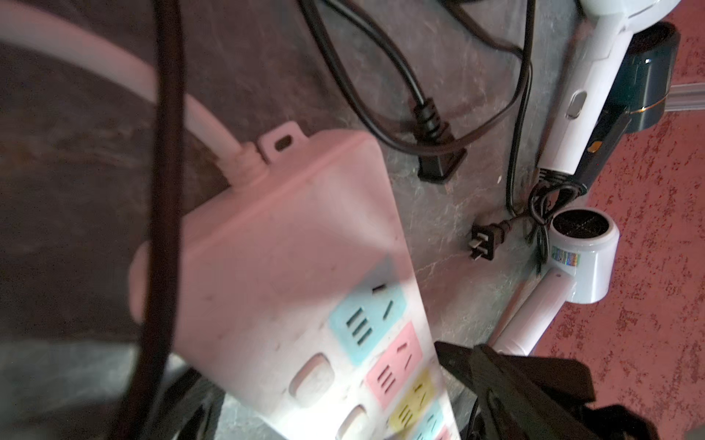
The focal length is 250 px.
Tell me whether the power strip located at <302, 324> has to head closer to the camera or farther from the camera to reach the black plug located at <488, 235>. farther
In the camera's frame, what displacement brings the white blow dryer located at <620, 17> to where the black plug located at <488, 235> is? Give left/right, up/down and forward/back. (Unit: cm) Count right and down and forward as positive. (-12.5, 17.8, -1.6)
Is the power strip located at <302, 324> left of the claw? Yes
